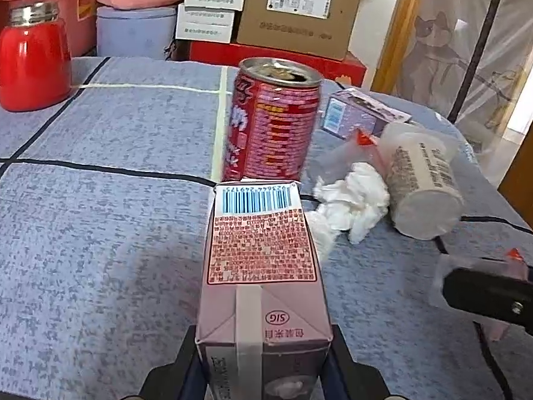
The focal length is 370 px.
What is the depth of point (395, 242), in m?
0.233
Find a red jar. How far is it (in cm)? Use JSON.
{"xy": [34, 74], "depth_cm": 27.0}
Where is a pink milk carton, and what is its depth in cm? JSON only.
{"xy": [264, 334], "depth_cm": 9.5}
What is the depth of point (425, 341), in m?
0.175
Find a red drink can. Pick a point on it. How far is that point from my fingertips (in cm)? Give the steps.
Where the fingertips would meet: at (265, 334), depth ≈ 13.1 cm
Red drink can: at (275, 93), depth ≈ 18.1 cm
Ahead = object depth - fingertip depth = 18.1 - 13.1 = 5.0 cm
Right of the fingertips ≈ 0.5 cm
Down from the fingertips ≈ -11.0 cm
Total distance = sqrt(ahead^2 + right^2 + down^2) = sqrt(5.0^2 + 0.5^2 + (-11.0)^2) = 12.1 cm
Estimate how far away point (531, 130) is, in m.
1.216
